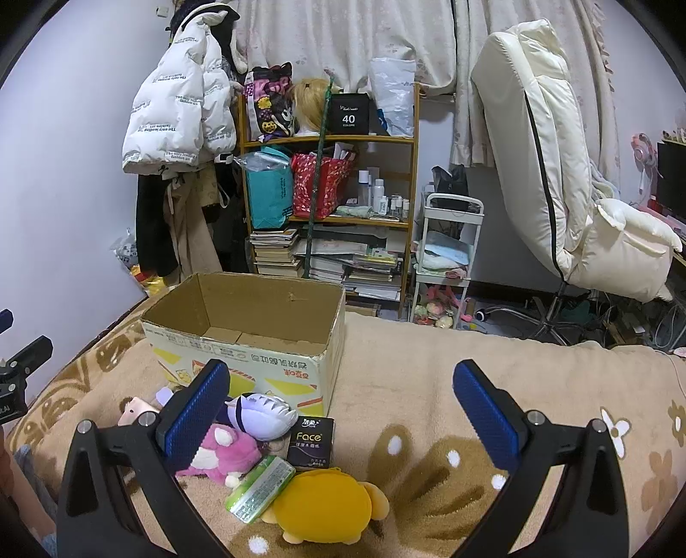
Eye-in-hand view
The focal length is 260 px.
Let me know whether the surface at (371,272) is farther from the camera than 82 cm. yes
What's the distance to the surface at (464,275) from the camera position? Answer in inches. 32.4 in
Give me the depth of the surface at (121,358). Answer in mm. 344 mm
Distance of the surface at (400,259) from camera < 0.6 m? no
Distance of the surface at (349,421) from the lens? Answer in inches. 11.5 in
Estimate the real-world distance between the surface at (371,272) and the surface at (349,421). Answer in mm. 866 mm
